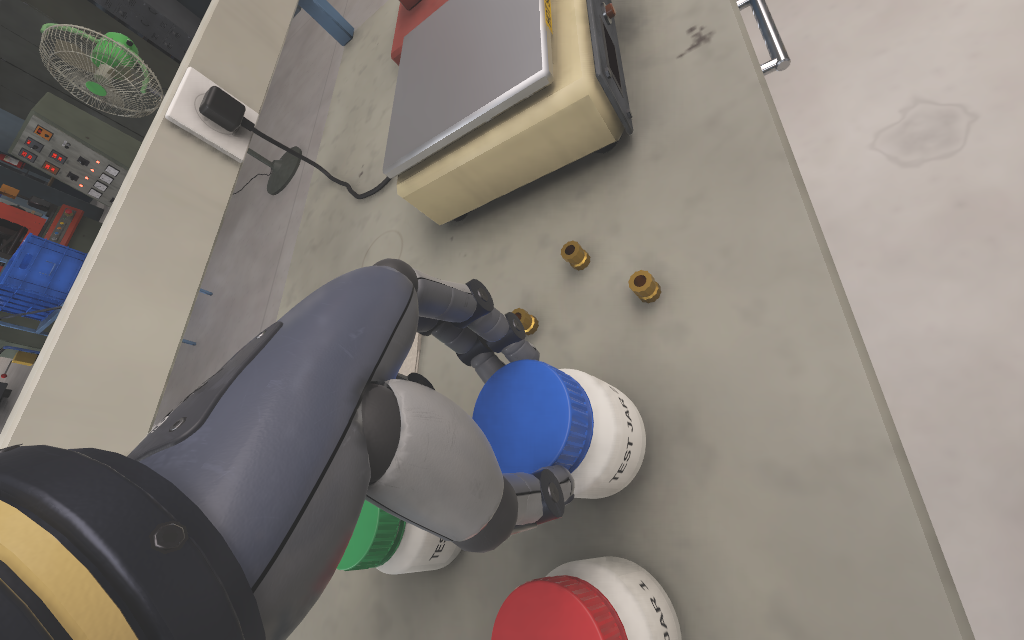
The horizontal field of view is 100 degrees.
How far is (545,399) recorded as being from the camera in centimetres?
18.3

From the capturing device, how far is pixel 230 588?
0.059 meters

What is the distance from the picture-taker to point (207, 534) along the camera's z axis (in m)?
0.060

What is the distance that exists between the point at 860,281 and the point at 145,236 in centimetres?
124.3

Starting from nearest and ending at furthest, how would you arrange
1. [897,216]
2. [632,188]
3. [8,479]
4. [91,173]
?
[8,479]
[632,188]
[897,216]
[91,173]

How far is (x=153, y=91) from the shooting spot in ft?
8.795

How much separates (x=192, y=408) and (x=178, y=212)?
0.516 metres

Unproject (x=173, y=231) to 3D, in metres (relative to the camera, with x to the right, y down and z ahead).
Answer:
(-0.363, -0.095, 0.467)

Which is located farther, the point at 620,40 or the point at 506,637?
the point at 620,40

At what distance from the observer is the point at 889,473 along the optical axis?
18.4cm

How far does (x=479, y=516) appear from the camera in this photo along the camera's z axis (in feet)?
0.364

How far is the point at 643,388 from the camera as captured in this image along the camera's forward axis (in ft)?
0.845

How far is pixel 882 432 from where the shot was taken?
0.623ft

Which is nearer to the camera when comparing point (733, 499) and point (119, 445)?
point (733, 499)

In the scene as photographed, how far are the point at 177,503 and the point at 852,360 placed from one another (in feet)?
0.829

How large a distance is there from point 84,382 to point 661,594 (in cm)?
48.3

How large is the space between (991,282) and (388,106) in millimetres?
1130

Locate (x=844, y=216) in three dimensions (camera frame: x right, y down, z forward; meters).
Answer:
(0.774, -0.241, 1.012)

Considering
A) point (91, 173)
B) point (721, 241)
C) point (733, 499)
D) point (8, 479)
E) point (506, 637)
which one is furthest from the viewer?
point (91, 173)

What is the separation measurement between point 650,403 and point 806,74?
4.547ft

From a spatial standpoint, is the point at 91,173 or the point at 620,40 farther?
the point at 91,173

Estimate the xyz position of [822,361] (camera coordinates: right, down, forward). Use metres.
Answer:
(0.151, 0.020, 0.212)

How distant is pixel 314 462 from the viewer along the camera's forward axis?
76mm
